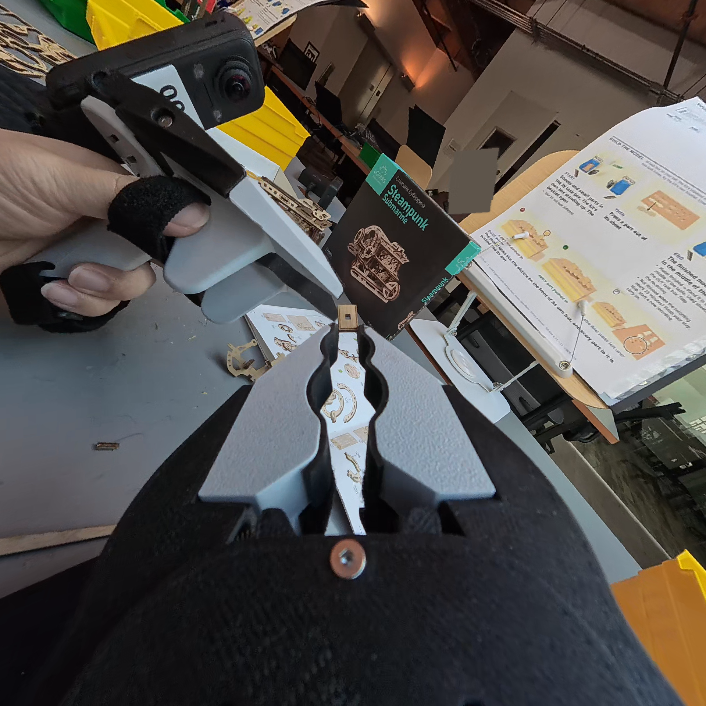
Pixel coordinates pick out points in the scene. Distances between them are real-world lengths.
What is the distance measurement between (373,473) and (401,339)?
40.9 cm

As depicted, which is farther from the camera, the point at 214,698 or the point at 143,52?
the point at 143,52

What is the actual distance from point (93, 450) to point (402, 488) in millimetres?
167

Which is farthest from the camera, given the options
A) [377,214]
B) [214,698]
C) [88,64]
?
[377,214]

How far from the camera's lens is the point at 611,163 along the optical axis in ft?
1.333

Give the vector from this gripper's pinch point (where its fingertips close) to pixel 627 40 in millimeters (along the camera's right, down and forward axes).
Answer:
(3102, -3515, 3188)

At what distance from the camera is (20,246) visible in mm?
139

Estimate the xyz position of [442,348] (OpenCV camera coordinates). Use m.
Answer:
(0.165, -0.008, 0.548)

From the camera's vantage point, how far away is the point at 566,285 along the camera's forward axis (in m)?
0.402

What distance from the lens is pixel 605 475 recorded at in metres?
3.438

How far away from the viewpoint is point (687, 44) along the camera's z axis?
303.7cm

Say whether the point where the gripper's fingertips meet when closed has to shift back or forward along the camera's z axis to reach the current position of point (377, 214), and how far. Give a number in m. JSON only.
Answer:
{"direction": "forward", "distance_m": 0.254}

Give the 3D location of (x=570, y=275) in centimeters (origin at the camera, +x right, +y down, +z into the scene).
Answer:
(29.6, -10.5, 40.3)

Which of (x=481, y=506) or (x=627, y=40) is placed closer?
(x=481, y=506)

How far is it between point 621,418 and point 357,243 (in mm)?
2672

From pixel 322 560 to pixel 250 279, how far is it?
15.8cm

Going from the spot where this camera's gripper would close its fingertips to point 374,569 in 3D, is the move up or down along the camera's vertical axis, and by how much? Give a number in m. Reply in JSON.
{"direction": "down", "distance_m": 0.049}

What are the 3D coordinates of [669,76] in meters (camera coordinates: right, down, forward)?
(3.171, -2.769, 2.968)

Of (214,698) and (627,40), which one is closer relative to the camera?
(214,698)

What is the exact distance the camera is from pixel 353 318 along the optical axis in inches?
5.83

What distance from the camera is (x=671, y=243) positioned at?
0.363m

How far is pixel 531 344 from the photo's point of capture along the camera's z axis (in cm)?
40.3

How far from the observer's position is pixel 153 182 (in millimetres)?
125

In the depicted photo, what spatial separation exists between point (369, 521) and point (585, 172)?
1.743ft

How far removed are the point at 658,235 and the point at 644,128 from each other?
163 mm

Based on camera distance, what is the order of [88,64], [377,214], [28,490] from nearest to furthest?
[28,490] → [88,64] → [377,214]

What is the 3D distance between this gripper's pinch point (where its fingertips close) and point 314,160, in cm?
395.5
